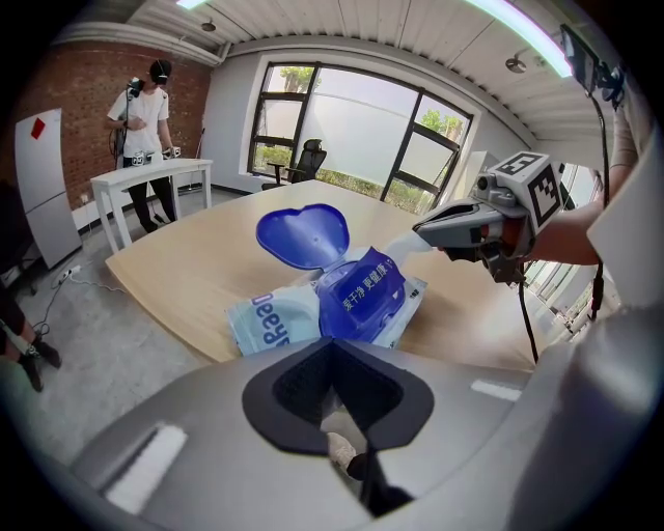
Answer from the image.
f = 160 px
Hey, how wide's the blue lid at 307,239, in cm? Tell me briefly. It's about 9.8 cm across.
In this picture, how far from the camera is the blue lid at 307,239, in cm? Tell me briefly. About 15.9 cm from the camera.
